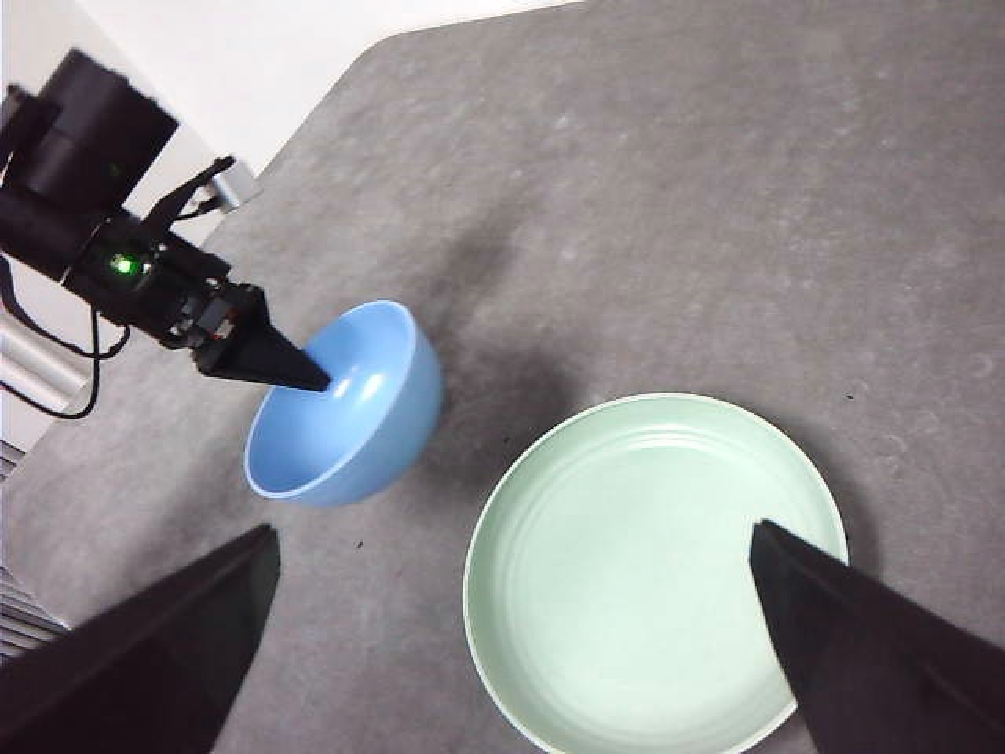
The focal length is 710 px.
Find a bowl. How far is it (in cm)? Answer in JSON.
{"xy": [347, 401], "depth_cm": 48.8}
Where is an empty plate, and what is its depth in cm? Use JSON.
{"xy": [650, 575], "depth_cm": 37.2}
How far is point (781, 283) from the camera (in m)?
0.45
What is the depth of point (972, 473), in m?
0.34
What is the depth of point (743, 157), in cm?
53.2
